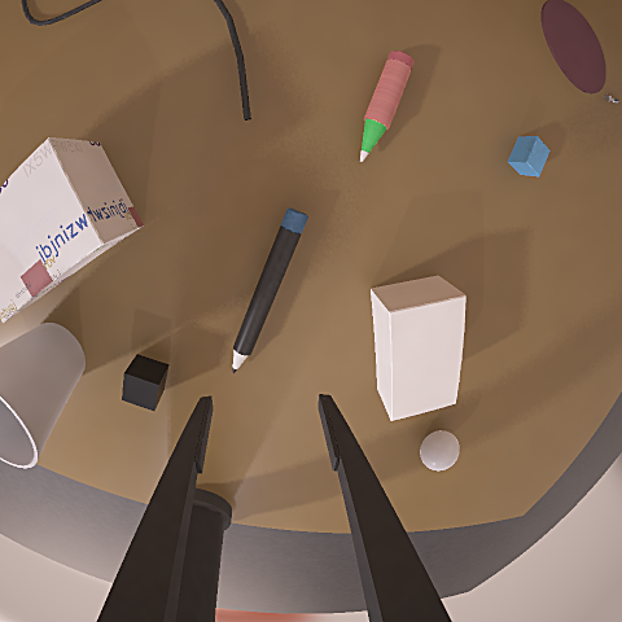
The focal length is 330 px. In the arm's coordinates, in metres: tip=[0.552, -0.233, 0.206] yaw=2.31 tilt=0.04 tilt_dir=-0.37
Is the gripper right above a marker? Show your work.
Marker: at (268, 284)
Going straight down, the gripper lands at: (268, 294)
Offset right in the image ~ 0.000 m
Offset up in the image ~ 0.008 m
Image right, in the arm's axes = (cos(yaw), sin(yaw)) = (cos(2.31), sin(2.31)) = (-0.674, 0.739)
Image up, in the arm's axes = (-sin(yaw), cos(yaw)) = (-0.739, -0.674)
Move = offset right * image right + offset up * image up = 0.000 * (-0.674, 0.739) + 0.008 * (-0.739, -0.674) = (-0.006, -0.005) m
New position = tip + move = (0.552, -0.233) + (-0.006, -0.005) = (0.546, -0.238) m
Length of the move = sqrt((-0.006)**2 + (-0.005)**2) = 0.008 m
Lined up (within 0.02 m)? 0.008 < 0.02, so yes
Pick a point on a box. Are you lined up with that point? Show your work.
Box: at (417, 345)
Going straight down, the gripper lands at: (268, 294)
Offset right in the image ~ 0.102 m
Offset up in the image ~ -0.024 m
Image right, in the arm's axes = (cos(yaw), sin(yaw)) = (cos(2.31), sin(2.31)) = (-0.674, 0.739)
Image up, in the arm's axes = (-sin(yaw), cos(yaw)) = (-0.739, -0.674)
Move = offset right * image right + offset up * image up = 0.102 * (-0.674, 0.739) + (-0.024) * (-0.739, -0.674) = (-0.051, 0.092) m
New position = tip + move = (0.552, -0.233) + (-0.051, 0.092) = (0.501, -0.141) m
Length of the move = sqrt((-0.051)**2 + 0.092**2) = 0.105 m
Lined up (within 0.02 m)? 0.105 >= 0.02, so no
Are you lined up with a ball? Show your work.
Ball: at (439, 450)
Going straight down, the gripper lands at: (268, 294)
Offset right in the image ~ 0.166 m
Offset up in the image ~ -0.151 m
Image right, in the arm's axes = (cos(yaw), sin(yaw)) = (cos(2.31), sin(2.31)) = (-0.674, 0.739)
Image up, in the arm's axes = (-sin(yaw), cos(yaw)) = (-0.739, -0.674)
Move = offset right * image right + offset up * image up = 0.166 * (-0.674, 0.739) + (-0.151) * (-0.739, -0.674) = (0.000, 0.224) m
New position = tip + move = (0.552, -0.233) + (0.000, 0.224) = (0.552, -0.009) m
Length of the move = sqrt(0.000**2 + 0.224**2) = 0.224 m
Lined up (within 0.02 m)? 0.224 >= 0.02, so no
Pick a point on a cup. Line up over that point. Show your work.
Cup: at (26, 389)
Going straight down, the gripper lands at: (268, 294)
Offset right in the image ~ -0.166 m
Offset up in the image ~ -0.040 m
Image right, in the arm's axes = (cos(yaw), sin(yaw)) = (cos(2.31), sin(2.31)) = (-0.674, 0.739)
Image up, in the arm's axes = (-sin(yaw), cos(yaw)) = (-0.739, -0.674)
Move = offset right * image right + offset up * image up = -0.166 * (-0.674, 0.739) + (-0.040) * (-0.739, -0.674) = (0.141, -0.096) m
New position = tip + move = (0.552, -0.233) + (0.141, -0.096) = (0.693, -0.329) m
Length of the move = sqrt(0.141**2 + (-0.096)**2) = 0.171 m
Lined up already (within 0.02 m)? 0.171 >= 0.02, so no
